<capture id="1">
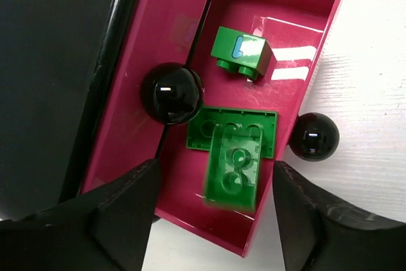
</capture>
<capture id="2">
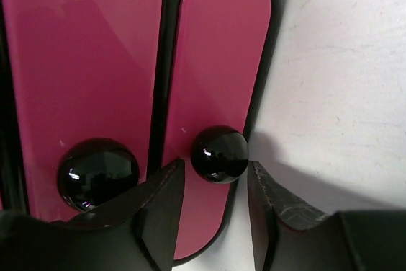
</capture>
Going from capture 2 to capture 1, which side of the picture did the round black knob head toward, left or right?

right

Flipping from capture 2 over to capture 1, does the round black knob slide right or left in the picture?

right

